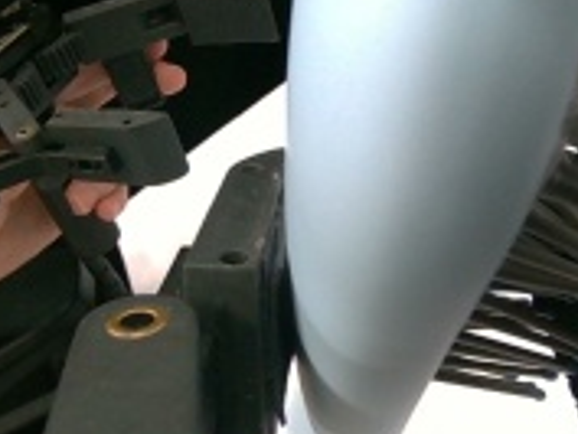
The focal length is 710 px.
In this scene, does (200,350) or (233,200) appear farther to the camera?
(233,200)

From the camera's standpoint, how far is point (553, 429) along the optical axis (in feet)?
0.727

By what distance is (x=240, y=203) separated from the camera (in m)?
0.091

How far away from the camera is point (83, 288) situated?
43.9cm

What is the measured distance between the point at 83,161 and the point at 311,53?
184 mm

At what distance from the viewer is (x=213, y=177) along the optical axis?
1.568ft

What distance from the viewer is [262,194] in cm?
9.3

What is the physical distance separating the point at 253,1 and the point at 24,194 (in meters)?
0.132

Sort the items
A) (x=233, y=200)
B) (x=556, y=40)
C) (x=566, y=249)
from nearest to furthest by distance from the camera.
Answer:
(x=556, y=40), (x=566, y=249), (x=233, y=200)

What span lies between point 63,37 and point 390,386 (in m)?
0.249

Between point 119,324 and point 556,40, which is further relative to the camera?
point 119,324

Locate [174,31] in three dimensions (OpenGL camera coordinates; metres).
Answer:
(-0.047, 0.078, -0.299)

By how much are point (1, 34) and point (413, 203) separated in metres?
0.255

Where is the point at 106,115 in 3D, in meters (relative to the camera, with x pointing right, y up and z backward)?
(-0.055, 0.031, -0.221)

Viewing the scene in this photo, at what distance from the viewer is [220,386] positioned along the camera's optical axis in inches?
3.18

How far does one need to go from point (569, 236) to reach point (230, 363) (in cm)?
3.9

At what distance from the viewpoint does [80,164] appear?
226 millimetres

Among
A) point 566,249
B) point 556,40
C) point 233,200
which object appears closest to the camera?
point 556,40

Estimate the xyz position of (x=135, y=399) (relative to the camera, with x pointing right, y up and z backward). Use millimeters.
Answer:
(-13, -16, -64)

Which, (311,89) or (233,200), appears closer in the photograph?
(311,89)

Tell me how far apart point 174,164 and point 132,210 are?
29.5 centimetres

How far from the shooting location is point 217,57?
3.763 ft

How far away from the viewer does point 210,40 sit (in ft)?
0.977
